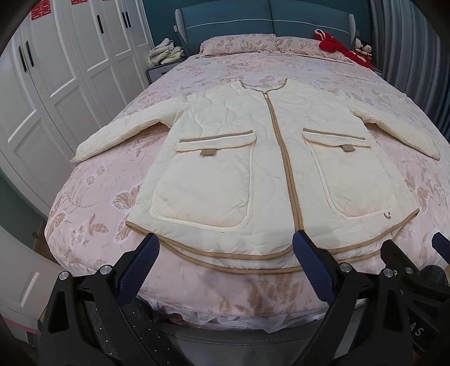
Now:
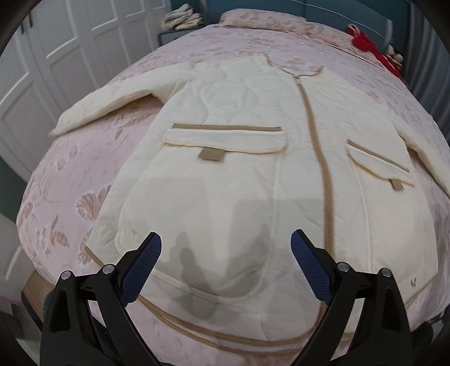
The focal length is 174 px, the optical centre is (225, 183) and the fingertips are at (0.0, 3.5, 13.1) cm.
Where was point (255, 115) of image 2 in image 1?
[234, 126]
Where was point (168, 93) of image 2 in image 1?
[172, 120]
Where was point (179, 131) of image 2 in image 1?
[185, 143]
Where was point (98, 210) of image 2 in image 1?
[133, 200]
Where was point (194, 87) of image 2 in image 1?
[190, 113]
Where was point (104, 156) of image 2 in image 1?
[131, 168]
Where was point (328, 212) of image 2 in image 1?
[287, 171]
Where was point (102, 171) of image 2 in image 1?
[131, 177]
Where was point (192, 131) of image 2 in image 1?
[194, 142]
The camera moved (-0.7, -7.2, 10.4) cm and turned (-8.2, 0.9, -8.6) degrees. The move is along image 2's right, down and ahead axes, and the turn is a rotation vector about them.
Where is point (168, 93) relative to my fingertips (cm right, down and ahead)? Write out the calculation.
Match in image 1: (172, 120)
Lens distortion: too large to triangulate
Estimated depth ~ 27.1 cm
Right of the camera ~ -10.2 cm
Down from the camera ~ -16.2 cm
Offset = (right, down, depth) - fingertips = (-10.2, -16.2, 27.1) - (0.0, 3.5, 13.1) = (-10.2, -19.7, 14.0) cm
Between the fingers? no
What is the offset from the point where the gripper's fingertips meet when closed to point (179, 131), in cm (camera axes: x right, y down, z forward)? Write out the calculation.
Match in image 1: (185, 143)
Lens distortion: small
With the camera's turn undone = (185, 143) rotated by (8.2, -0.9, 8.6) degrees = (189, 109)
Parallax in y = 109 - 131 = -22 px
Pixels from centre = 109 - 183 = -74 px
Depth = (focal length * move down - pixels from centre * move ahead) / parallax = (174 * (-7.2) - (-74) * 10.4) / (-22) = (-1252.8 - (-769.6)) / (-22) = -483.2 / (-22) = 22.0 cm
Right of the camera ~ -6.2 cm
Down from the camera ~ -6.9 cm
Offset = (right, down, depth) - fingertips = (-6.2, -6.9, 22.0) - (0.0, 3.5, 13.1) = (-6.2, -10.4, 8.9) cm
Between the fingers? no
